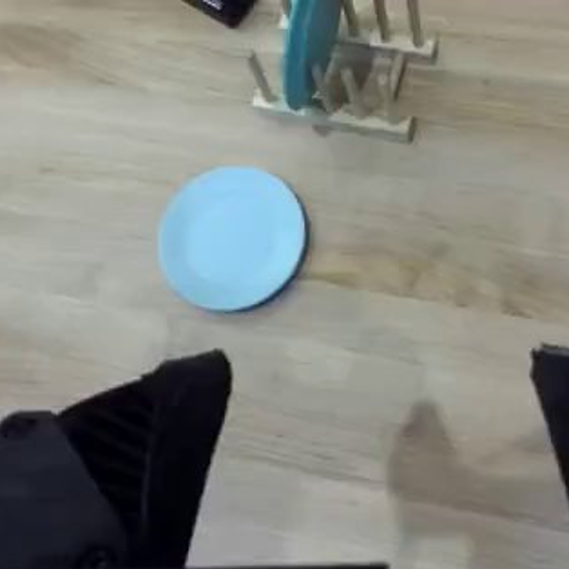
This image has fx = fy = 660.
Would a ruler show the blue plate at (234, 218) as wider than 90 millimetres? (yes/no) yes
